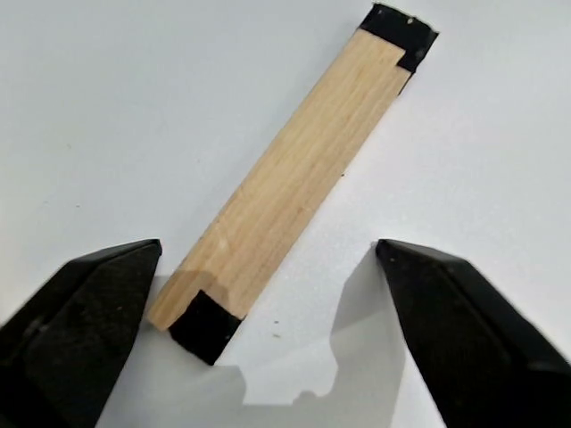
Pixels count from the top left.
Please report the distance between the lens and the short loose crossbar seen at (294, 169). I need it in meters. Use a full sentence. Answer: From the viewpoint of this photo, the short loose crossbar seen at (294, 169) is 0.097 meters away.
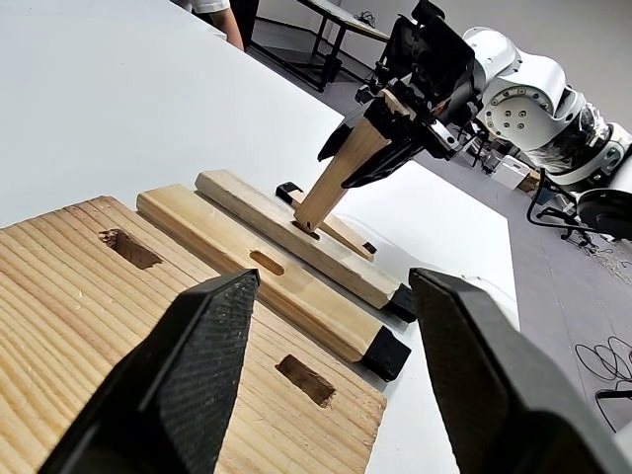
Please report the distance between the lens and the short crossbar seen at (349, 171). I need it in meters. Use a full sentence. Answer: From the viewpoint of this photo, the short crossbar seen at (349, 171) is 0.243 meters away.
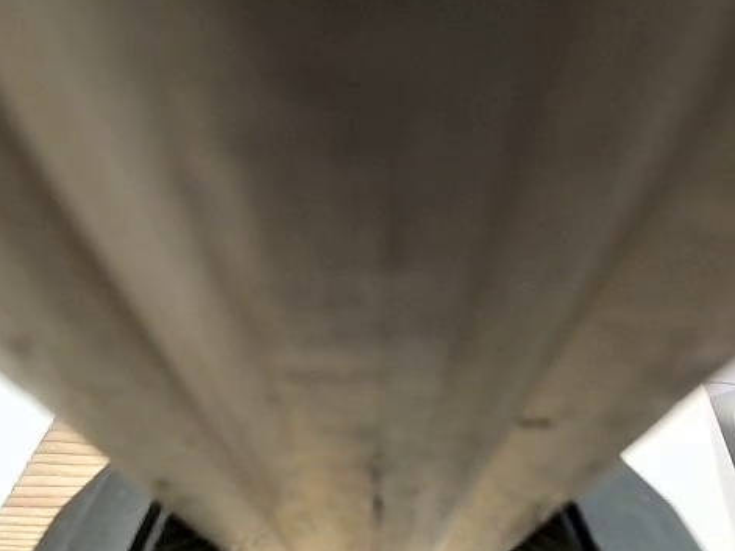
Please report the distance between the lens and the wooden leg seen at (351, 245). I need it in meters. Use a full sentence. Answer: From the viewpoint of this photo, the wooden leg seen at (351, 245) is 0.035 meters away.
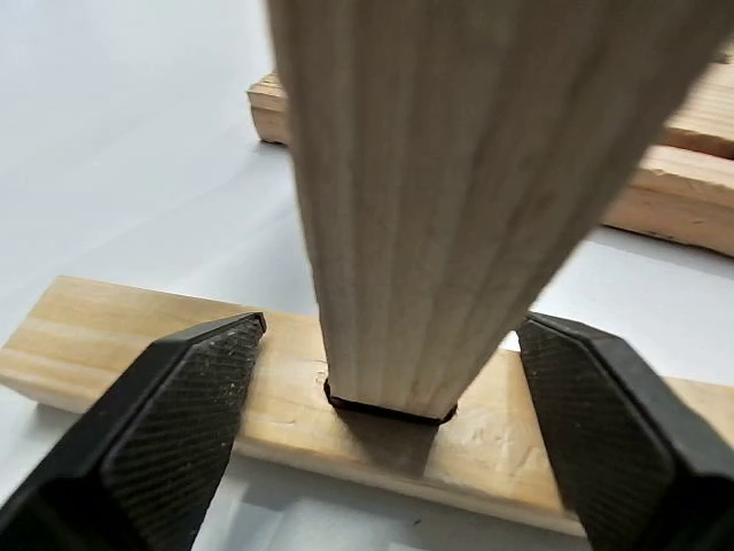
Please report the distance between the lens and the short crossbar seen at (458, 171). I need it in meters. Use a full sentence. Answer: From the viewpoint of this photo, the short crossbar seen at (458, 171) is 0.030 meters away.
